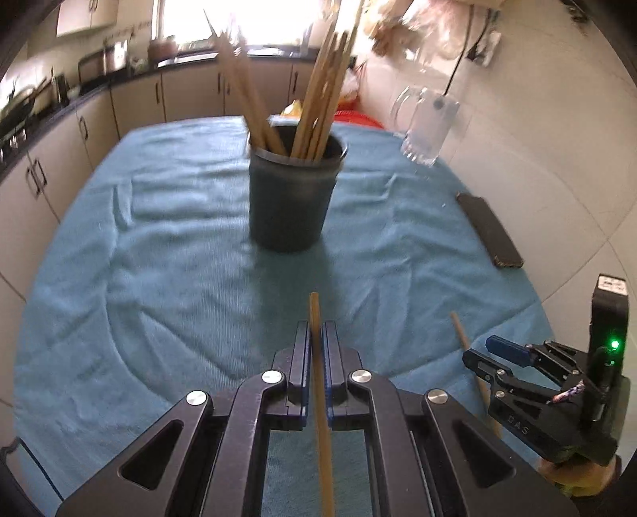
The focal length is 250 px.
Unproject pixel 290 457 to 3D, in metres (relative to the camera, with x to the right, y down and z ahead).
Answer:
(-0.018, 0.132, 0.129)

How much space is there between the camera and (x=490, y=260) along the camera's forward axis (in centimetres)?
29.4

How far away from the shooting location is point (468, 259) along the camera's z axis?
28.3cm

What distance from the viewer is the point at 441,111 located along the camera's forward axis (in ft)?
1.140

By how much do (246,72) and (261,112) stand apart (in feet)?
0.125

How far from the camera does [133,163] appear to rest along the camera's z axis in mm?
291

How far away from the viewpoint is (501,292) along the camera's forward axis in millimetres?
258

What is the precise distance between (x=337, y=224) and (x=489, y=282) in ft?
0.707

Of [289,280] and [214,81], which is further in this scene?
[214,81]

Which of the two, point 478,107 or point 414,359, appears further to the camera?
point 478,107

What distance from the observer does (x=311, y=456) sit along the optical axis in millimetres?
132

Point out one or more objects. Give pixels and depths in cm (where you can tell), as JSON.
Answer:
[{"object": "chopstick", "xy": [317, 318]}, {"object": "blue cloth", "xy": [159, 239], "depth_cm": 21.7}]

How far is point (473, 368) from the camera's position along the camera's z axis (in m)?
0.175

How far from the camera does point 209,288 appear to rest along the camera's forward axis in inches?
7.76

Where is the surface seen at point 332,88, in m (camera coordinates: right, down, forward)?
(0.014, -0.156, 0.175)

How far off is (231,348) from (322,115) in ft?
0.681

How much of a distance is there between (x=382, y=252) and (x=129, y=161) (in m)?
0.420

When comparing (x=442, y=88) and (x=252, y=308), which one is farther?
(x=442, y=88)
